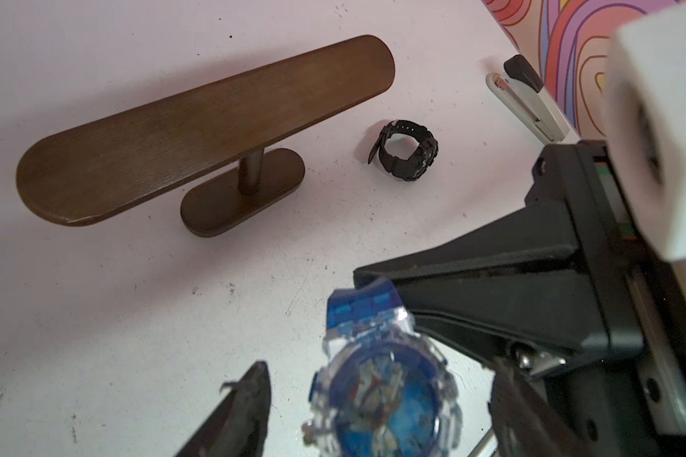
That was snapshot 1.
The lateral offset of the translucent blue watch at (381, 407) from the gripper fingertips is 0.1 cm right.
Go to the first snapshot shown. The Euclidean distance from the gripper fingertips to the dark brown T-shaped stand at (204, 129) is 17.2 cm.
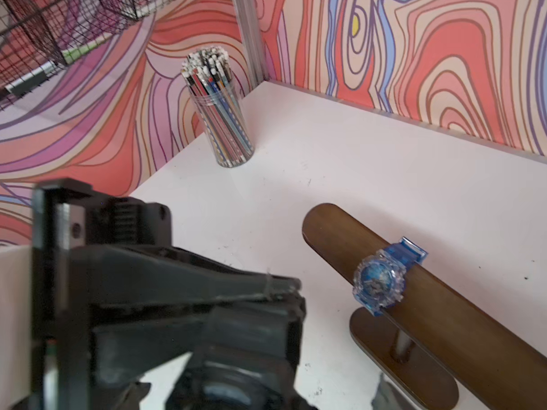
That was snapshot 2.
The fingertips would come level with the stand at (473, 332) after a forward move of 9.7 cm.
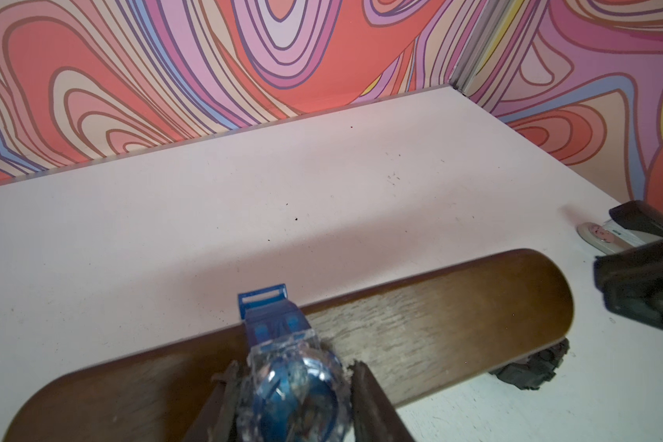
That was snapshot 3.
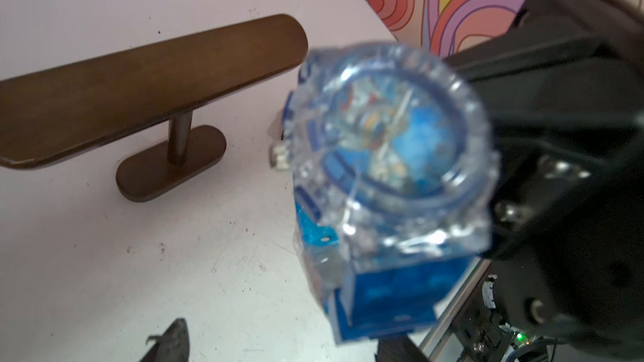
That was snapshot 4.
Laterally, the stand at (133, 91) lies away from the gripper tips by 9.4 cm left.
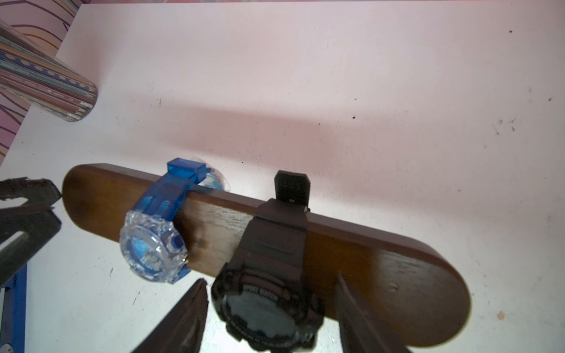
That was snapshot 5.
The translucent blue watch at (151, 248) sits 6.6 cm from the gripper's fingertips.
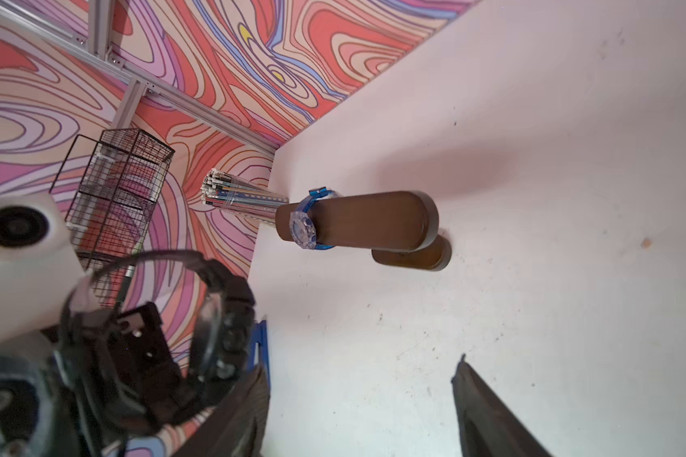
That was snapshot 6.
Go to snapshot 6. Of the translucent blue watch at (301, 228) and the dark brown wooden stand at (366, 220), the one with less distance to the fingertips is the dark brown wooden stand.
